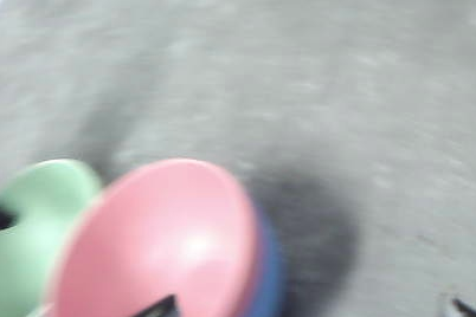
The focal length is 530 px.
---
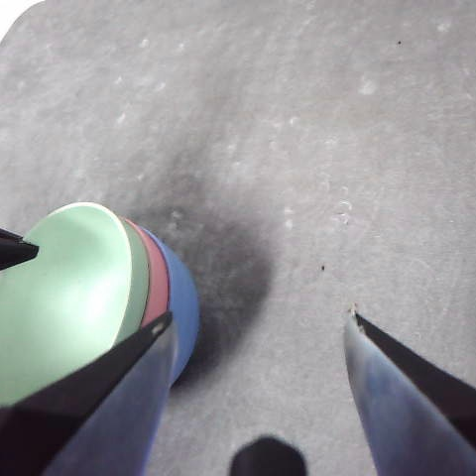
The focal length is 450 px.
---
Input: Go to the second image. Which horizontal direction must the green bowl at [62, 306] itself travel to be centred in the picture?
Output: right
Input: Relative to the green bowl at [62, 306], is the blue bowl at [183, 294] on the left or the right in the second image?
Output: right
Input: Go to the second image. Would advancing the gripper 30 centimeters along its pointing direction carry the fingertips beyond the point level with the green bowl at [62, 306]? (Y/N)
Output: Y
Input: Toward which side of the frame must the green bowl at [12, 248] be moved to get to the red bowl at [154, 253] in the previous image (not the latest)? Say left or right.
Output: right
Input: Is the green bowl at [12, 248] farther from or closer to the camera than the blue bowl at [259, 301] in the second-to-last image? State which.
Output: farther
